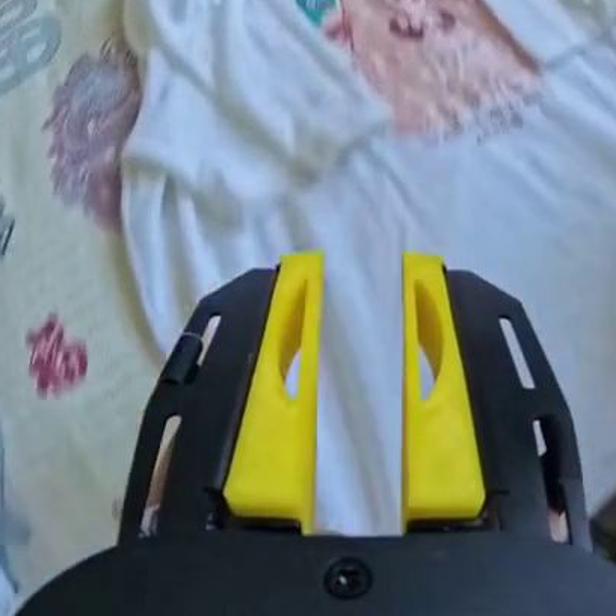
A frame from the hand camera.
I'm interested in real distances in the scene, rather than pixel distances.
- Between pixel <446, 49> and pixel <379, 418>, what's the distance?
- approx 275 millimetres
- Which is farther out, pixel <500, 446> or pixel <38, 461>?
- Pixel <38, 461> is more distant.
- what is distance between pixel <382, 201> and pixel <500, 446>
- About 221 millimetres apart.
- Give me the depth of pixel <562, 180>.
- Close to 269 millimetres.
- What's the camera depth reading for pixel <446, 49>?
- 274 millimetres.
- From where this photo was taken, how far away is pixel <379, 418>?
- Roughly 261 millimetres from the viewpoint.
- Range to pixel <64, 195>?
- It's about 268 millimetres away.
